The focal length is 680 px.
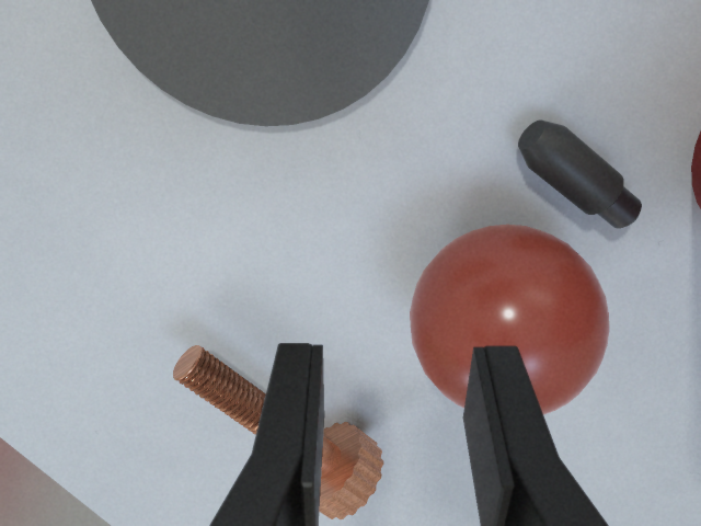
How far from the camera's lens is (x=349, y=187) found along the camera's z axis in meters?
0.230

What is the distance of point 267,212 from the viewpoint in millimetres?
236

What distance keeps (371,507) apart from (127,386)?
14.0 centimetres

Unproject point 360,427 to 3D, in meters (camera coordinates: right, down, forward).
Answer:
(0.005, 0.075, 0.308)

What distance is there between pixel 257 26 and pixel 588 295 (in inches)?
4.86

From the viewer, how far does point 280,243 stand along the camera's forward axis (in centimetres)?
24.5

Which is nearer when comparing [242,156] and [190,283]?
[242,156]

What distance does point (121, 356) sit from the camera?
282mm

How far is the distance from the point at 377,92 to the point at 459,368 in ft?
0.287

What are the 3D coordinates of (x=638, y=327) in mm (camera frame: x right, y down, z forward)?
(113, 25, 267)

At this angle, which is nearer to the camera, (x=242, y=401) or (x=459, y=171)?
(x=459, y=171)

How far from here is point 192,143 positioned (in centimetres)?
22.0

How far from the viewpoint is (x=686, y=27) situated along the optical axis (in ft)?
0.640

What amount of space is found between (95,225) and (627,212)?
18.1 centimetres

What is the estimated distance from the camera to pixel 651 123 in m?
0.214

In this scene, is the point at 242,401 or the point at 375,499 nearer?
the point at 242,401

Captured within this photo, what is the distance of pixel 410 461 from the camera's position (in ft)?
1.060
